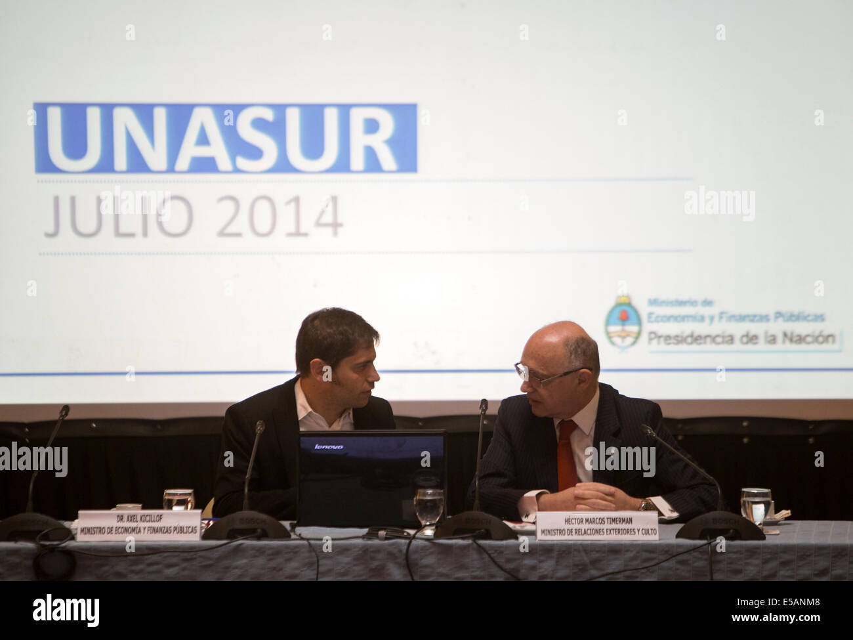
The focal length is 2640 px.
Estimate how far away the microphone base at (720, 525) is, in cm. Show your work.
Endpoints: (676, 533), (765, 535)
Actual span ≈ 20.9 cm
Apparent span = √((765 − 676)² + (535 − 533)²) = 89 px
Distance from the camera = focal length × actual span ÷ apparent span = 2640 × 20.9 ÷ 89 = 620.0 cm
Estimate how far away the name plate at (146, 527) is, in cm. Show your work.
Endpoints: (76, 525), (201, 525)
Actual span ≈ 29.6 cm
Apparent span = 201 − 76 = 125 px
Distance from the camera = focal length × actual span ÷ apparent span = 2640 × 29.6 ÷ 125 = 625.2 cm
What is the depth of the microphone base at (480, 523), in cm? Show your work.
Endpoints: (434, 531), (517, 534)
Actual span ≈ 19.6 cm
Apparent span = √((517 − 434)² + (534 − 531)²) = 83 px
Distance from the camera = focal length × actual span ÷ apparent span = 2640 × 19.6 ÷ 83 = 623.4 cm
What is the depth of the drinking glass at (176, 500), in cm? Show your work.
Endpoints: (162, 499), (195, 499)
Actual span ≈ 7.9 cm
Apparent span = 195 − 162 = 33 px
Distance from the camera = focal length × actual span ÷ apparent span = 2640 × 7.9 ÷ 33 = 632.0 cm
